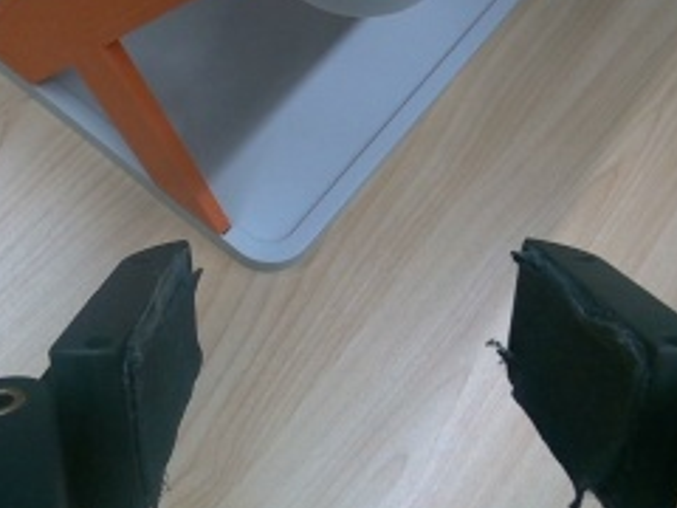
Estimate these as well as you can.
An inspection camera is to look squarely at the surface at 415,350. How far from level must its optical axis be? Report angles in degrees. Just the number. 90
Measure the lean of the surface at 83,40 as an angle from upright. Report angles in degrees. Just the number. 2
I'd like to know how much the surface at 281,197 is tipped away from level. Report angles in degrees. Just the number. 0
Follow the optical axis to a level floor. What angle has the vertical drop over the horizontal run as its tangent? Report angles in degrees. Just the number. 67
